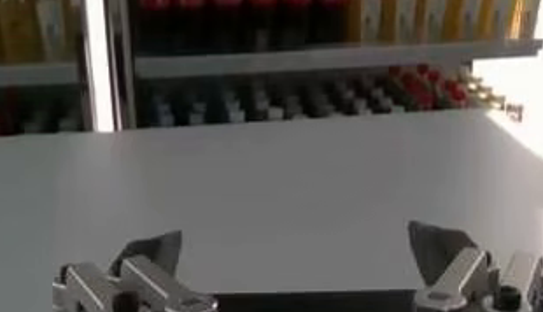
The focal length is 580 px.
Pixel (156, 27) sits 110.8 cm from the camera.
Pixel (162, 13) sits 109.5 cm from the camera.
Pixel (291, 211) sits 47.5 cm from the camera.
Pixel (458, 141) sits 60.4 cm from the camera.
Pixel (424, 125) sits 64.4 cm from the camera.
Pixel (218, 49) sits 114.6 cm from the camera.
